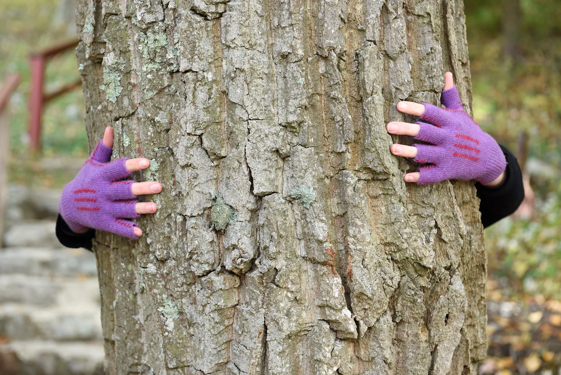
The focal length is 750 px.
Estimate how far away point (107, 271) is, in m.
1.171
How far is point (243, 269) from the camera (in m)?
1.052
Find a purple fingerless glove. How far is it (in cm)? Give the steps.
Location: (99, 196)
Endpoints: (99, 228), (101, 141)
Apparent size = sqrt((101 - 99)^2 + (228 - 141)^2) = 87 px
Real size ≈ 13.0 cm
Distance = focal length * real size / apparent size = 750 * 13.0 / 87 = 112.1 cm
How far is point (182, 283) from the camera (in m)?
1.069
